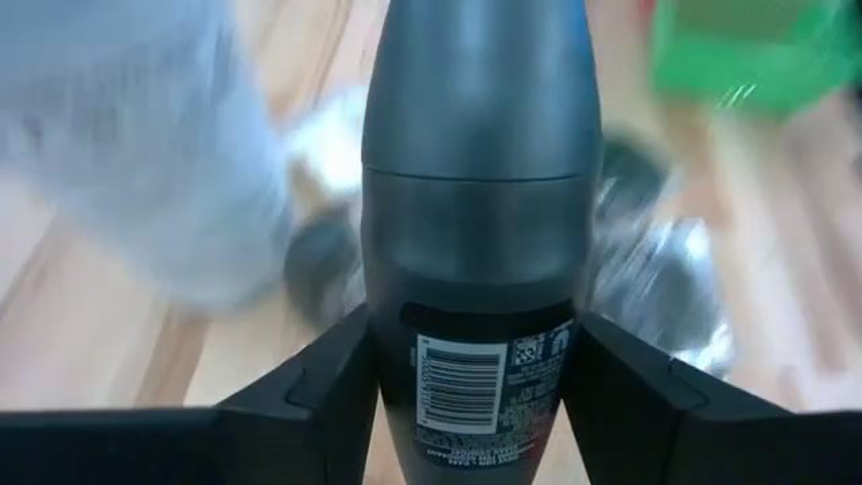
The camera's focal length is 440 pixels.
the barcode label at (459,368) span across = 1.6 centimeters.
the barcode label at (459,368) depth (from camera) = 7.8 centimeters.
